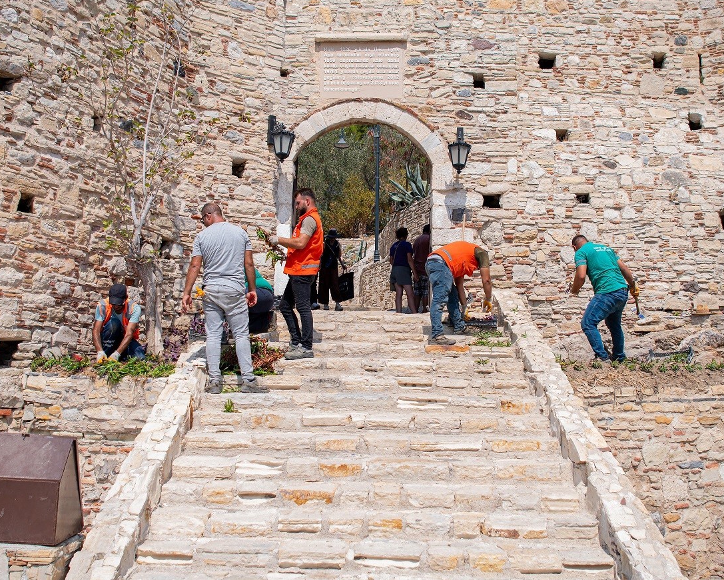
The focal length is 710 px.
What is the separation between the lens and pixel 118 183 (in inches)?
332

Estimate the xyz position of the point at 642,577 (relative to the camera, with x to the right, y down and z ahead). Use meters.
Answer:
(1.56, 1.59, 3.94)

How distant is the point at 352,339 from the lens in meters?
7.85

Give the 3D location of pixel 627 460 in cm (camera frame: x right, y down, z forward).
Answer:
(275, 176, 733)

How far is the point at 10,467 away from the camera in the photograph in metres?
5.17

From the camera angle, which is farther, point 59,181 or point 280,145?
point 280,145

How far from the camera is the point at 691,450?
24.4 ft

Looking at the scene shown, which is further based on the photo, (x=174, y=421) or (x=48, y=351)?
(x=48, y=351)

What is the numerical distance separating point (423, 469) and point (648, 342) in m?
6.12

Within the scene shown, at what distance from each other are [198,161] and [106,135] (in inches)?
61.9

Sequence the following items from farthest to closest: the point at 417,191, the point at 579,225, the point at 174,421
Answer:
the point at 417,191 → the point at 579,225 → the point at 174,421

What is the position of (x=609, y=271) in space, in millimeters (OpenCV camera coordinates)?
(2716, -202, 7707)

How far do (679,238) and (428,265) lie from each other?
4867 mm

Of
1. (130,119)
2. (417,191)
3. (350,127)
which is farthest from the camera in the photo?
(350,127)

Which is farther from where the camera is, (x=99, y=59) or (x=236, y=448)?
(x=99, y=59)

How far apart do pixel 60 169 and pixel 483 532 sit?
229 inches

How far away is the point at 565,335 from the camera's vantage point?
402 inches

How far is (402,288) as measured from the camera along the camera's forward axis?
10.5 m

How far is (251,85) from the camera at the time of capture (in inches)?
403

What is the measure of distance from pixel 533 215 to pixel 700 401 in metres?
3.81

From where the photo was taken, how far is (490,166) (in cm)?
1041

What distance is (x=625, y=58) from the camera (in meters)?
10.7

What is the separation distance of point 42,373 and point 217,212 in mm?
2480
